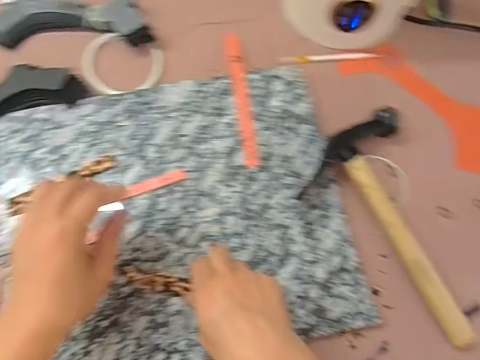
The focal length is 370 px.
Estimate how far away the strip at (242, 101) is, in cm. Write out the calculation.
Endpoints: (230, 34), (253, 167)
Actual span ≈ 15.6 cm
Apparent span = √((253 − 230)² + (167 − 34)²) = 135 px
Distance from the camera = focal length × actual span ÷ apparent span = 370 × 15.6 ÷ 135 = 42.8 cm
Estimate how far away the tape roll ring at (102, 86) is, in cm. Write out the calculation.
Endpoints: (80, 63), (164, 63)
Actual span ≈ 10.0 cm
Apparent span = 164 − 80 = 84 px
Distance from the camera = focal length × actual span ÷ apparent span = 370 × 10.0 ÷ 84 = 44.0 cm
